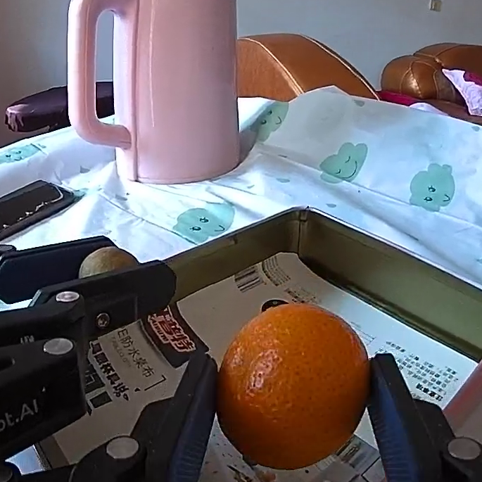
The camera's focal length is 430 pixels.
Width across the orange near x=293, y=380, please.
approx. 39 mm
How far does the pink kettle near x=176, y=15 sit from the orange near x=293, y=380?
approx. 362 mm
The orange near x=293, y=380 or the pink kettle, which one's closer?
the orange
